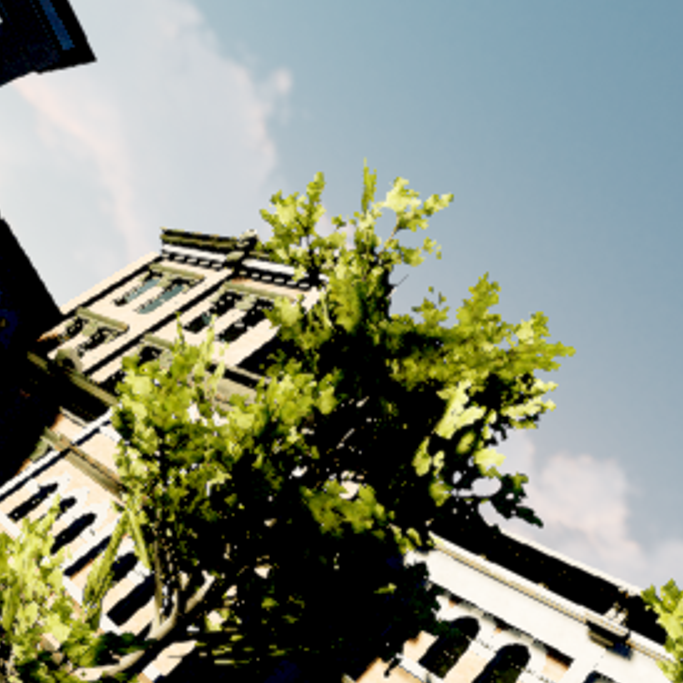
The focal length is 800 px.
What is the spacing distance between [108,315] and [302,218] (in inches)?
686

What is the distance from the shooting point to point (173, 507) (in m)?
8.93

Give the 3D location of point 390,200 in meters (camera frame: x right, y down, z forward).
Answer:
(0.64, -1.83, 10.27)

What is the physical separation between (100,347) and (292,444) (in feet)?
56.4

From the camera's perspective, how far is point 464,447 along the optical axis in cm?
867

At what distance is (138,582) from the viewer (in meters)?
13.8

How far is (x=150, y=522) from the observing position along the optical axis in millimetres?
10284

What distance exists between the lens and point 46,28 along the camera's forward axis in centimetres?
2609

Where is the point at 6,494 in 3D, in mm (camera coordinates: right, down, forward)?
(-7272, 3312, 17732)

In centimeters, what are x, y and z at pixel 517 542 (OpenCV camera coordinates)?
(295, 333, 1325)

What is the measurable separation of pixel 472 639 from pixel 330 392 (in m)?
5.75

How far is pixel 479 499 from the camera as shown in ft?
36.1

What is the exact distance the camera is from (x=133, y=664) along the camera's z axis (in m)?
9.12

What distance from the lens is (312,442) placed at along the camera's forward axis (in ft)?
30.9

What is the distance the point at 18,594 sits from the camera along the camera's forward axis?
28.5 feet

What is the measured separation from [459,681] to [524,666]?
1.00 metres
